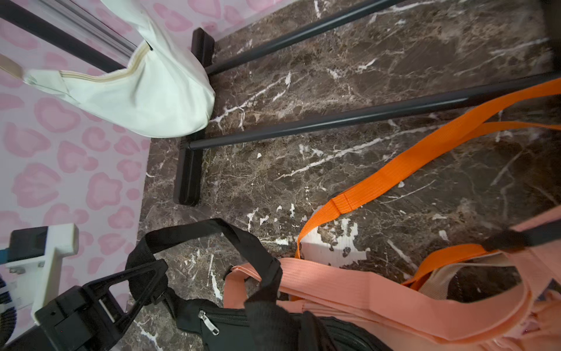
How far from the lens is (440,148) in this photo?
17.5 centimetres

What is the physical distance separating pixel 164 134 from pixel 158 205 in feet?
0.608

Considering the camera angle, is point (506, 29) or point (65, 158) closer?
point (506, 29)

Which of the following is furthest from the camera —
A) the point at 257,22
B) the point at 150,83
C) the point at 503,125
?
the point at 257,22

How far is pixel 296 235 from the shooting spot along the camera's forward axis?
251 millimetres

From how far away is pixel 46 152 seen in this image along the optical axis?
41.2cm

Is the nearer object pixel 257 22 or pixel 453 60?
pixel 453 60

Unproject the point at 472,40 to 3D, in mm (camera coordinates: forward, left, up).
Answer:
(198, -197, 128)

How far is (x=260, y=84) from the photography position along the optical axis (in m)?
0.335

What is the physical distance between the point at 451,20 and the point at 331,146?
0.173 metres

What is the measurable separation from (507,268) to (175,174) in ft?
1.650

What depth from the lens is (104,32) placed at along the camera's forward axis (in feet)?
1.520

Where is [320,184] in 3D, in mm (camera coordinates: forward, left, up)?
(250, -55, -9)

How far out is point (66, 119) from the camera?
43.2 cm

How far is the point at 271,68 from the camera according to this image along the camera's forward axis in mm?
329

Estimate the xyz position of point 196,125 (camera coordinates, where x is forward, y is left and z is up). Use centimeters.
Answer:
(33.9, 14.0, 8.2)

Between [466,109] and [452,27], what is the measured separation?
0.294 ft

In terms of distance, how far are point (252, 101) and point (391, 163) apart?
23.6cm

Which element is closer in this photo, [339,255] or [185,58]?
[339,255]

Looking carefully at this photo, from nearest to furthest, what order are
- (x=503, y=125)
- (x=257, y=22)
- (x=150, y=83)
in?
(x=503, y=125)
(x=150, y=83)
(x=257, y=22)

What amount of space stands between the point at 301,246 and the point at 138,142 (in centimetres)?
54.0

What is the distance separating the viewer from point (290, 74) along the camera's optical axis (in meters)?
0.305

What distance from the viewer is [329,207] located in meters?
0.227
